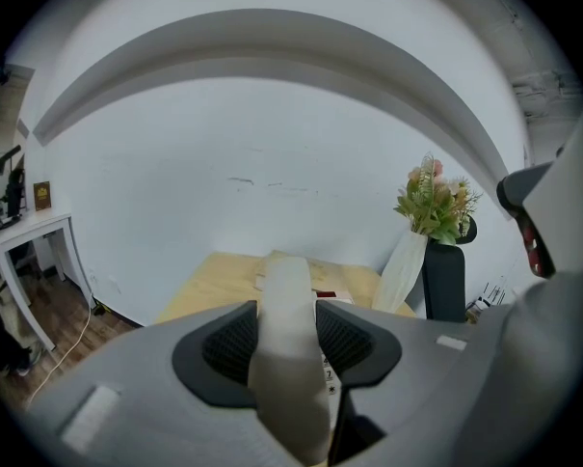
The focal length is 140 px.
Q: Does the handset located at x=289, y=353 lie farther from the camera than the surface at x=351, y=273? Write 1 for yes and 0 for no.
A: 0
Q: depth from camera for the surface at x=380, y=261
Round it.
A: The camera is 57 cm from the surface at x=380, y=261.
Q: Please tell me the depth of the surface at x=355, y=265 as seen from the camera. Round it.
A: Its depth is about 55 cm.
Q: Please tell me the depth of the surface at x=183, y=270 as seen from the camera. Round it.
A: I'd say 50 cm.
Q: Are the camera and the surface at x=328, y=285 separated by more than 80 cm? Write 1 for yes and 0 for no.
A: 0
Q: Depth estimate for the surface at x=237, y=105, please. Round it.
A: 36 cm or so.
